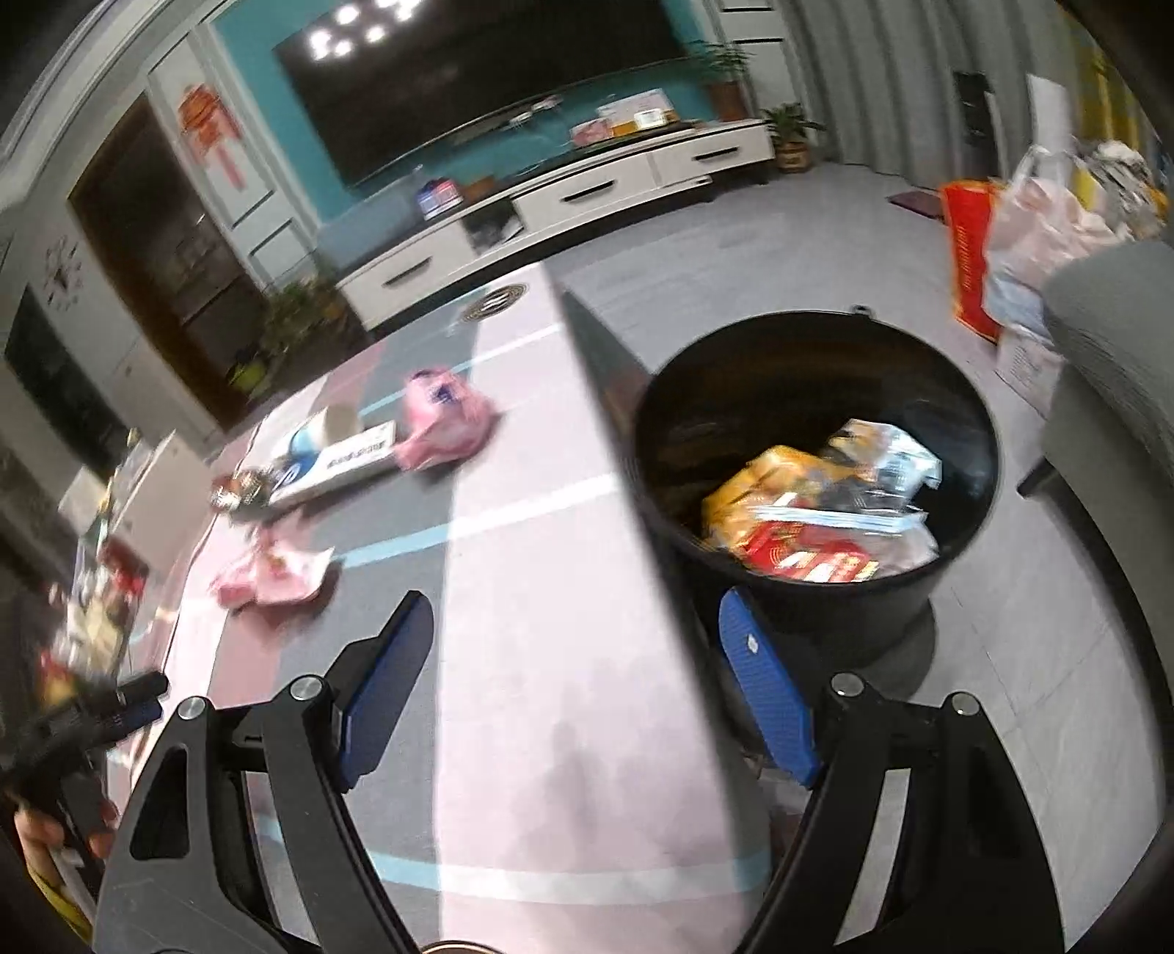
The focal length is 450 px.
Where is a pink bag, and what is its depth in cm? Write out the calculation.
Location: (450, 419)
Endpoints: (440, 463), (455, 375)
Span in pixels = √((455 - 440)² + (463 - 375)²) = 89 px
Physical span ≈ 6.5 cm
Distance from the camera = focal length · physical span / span in pixels = 450 · 6.5 / 89 = 32.9 cm
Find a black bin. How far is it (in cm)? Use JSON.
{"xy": [764, 382], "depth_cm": 32.3}
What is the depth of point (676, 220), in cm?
166.1
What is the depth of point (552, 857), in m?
0.139
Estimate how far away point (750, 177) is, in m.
1.738
